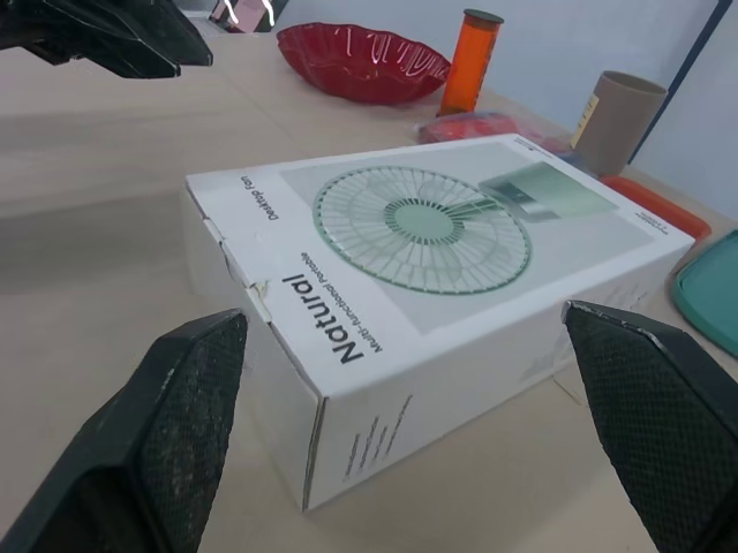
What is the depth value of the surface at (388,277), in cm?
19.0
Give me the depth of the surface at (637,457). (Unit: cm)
7.5
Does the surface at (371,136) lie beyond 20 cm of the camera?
yes
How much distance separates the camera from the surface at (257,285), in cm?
18.0
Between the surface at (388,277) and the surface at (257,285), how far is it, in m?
0.053
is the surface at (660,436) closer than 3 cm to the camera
no
